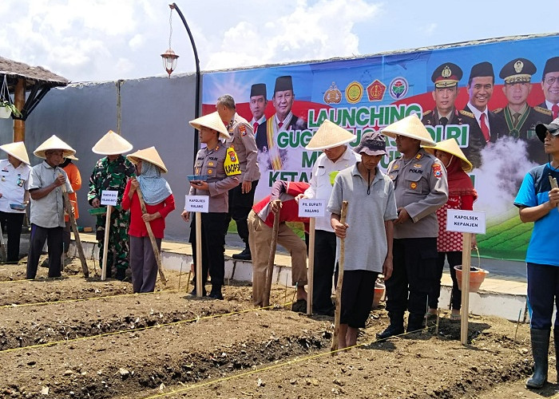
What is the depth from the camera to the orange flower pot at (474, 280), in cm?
556.2
